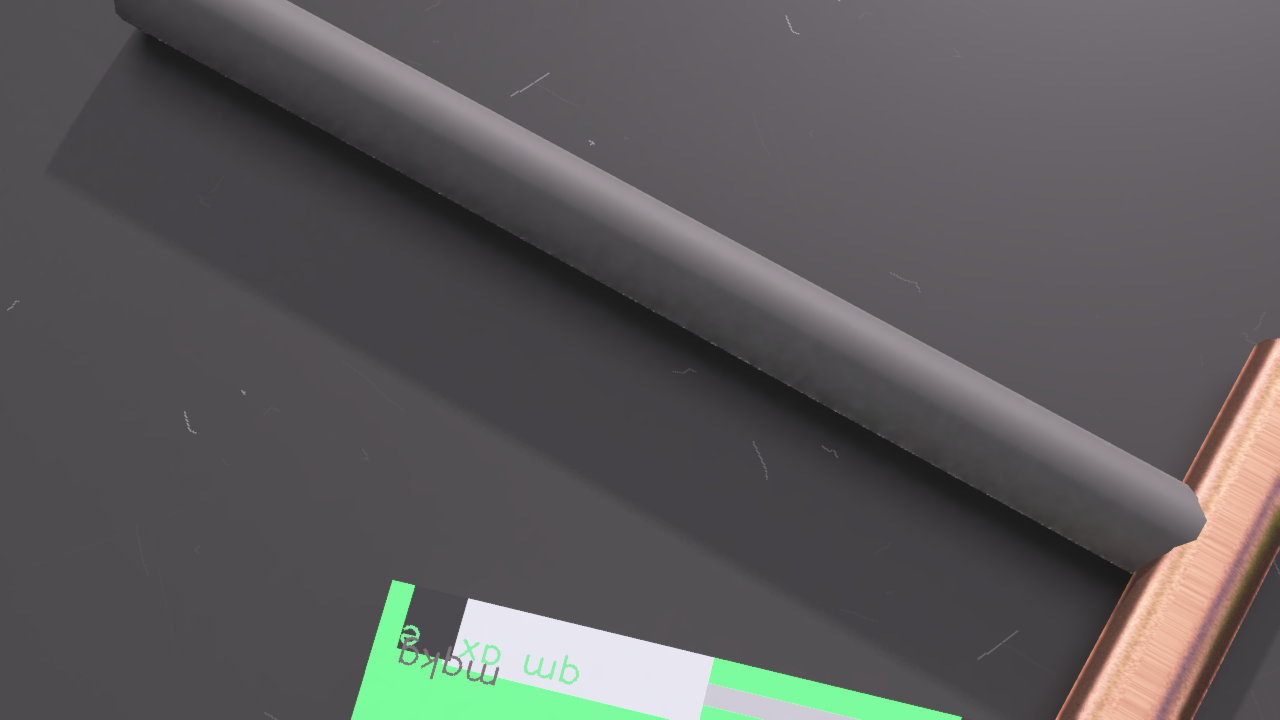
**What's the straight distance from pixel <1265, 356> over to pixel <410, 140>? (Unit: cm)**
21.6

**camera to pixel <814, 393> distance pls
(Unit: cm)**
53.9

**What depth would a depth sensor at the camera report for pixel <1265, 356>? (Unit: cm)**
53.6

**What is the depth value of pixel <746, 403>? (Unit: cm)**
55.4

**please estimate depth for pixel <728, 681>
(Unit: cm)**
51.1

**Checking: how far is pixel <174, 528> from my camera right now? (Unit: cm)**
54.0

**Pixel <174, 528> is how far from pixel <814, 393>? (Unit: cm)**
15.9

